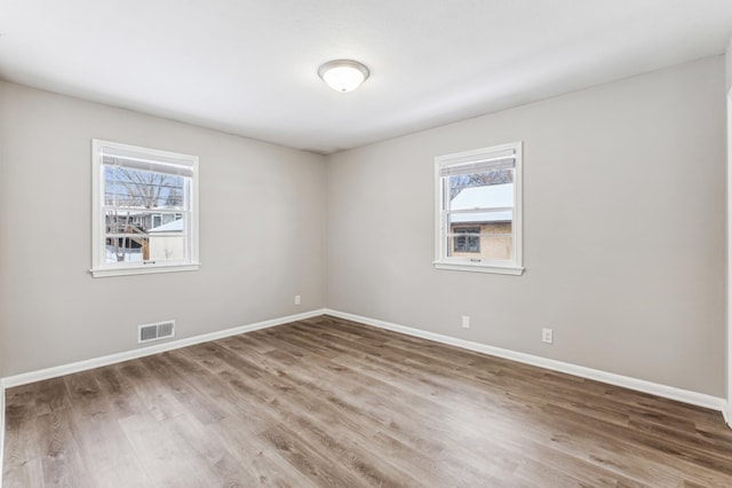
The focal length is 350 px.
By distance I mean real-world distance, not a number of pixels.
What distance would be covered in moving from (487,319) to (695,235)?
1.84 metres

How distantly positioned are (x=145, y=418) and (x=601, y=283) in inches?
147

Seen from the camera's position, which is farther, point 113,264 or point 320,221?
point 320,221

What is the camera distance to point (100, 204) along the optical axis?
11.1ft

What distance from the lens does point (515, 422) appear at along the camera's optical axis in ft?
7.79

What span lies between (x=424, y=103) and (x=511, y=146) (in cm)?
99

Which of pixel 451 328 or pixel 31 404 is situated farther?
pixel 451 328

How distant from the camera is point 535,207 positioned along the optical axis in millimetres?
3400

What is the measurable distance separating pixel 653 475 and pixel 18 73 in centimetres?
510

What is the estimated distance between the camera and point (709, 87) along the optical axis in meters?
2.56

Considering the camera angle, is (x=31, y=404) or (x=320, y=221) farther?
(x=320, y=221)

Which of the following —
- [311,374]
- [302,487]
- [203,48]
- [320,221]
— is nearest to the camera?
[302,487]

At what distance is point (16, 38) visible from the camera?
7.54 feet

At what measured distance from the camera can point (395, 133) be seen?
4.43m

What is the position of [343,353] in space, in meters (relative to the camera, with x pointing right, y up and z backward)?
(-0.24, -1.19, -3.78)

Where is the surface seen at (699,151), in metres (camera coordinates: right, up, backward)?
(2.49, 0.69, -2.59)

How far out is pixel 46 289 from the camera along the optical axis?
10.2ft

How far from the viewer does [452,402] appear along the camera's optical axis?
8.73 ft

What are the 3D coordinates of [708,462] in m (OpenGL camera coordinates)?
(1.92, -1.22, -1.95)

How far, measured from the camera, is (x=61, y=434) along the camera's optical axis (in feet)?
7.31

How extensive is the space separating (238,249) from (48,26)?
9.10ft

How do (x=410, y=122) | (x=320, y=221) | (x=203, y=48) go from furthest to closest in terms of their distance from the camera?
1. (x=320, y=221)
2. (x=410, y=122)
3. (x=203, y=48)

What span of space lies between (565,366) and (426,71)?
2.88 meters
